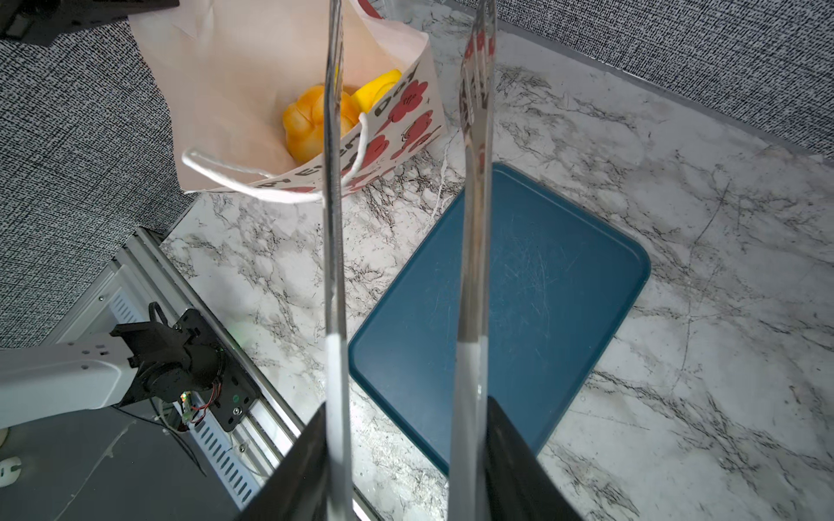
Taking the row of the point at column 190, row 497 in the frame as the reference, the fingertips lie above it.
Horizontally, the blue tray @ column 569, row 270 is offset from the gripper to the right.
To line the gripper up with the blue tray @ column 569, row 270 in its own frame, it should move 226 mm right and 115 mm down.
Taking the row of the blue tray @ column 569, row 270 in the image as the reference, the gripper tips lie below it.
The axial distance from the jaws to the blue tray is 296 mm.
